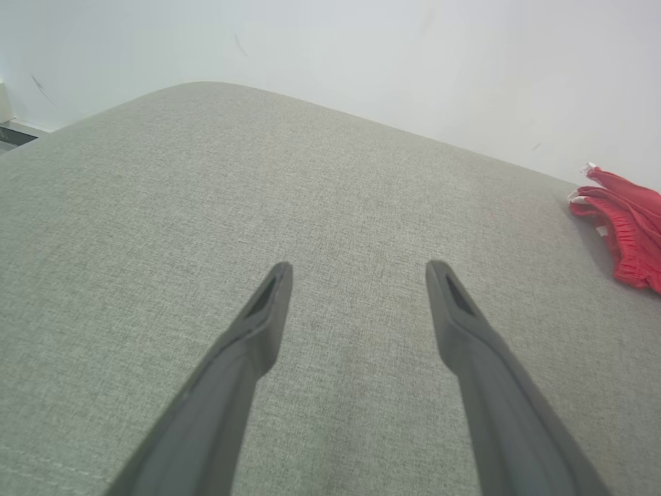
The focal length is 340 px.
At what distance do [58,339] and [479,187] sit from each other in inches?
14.25

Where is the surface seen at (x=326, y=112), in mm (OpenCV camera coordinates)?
(-5, -183, 457)

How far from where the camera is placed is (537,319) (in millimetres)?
218

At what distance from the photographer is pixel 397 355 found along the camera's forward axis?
7.42 inches

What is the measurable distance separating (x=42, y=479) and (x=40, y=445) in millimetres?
14

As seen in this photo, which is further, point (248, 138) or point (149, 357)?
point (248, 138)

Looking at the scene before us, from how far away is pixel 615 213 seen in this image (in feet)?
0.893

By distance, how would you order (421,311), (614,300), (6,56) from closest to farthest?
(421,311) → (614,300) → (6,56)

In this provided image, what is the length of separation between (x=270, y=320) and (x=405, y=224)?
0.202 m

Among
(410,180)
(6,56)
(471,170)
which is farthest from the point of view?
(6,56)

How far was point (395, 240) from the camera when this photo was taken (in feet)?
0.827

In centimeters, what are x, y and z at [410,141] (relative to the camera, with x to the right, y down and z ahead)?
(10.3, -13.6, 42.4)

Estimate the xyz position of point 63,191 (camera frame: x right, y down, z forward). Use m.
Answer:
(-0.191, -0.040, 0.246)

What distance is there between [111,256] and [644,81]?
79.2cm

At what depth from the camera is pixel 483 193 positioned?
0.335 metres

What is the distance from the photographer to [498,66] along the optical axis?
56.0 cm

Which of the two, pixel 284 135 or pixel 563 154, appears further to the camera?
pixel 563 154

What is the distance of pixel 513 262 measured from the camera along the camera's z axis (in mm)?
255

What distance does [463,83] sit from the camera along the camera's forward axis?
58.7 centimetres

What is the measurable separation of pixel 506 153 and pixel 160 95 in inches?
23.32

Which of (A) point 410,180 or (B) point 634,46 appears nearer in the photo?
(A) point 410,180

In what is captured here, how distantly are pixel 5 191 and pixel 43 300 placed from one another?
0.117 meters

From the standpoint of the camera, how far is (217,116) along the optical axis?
1.238ft
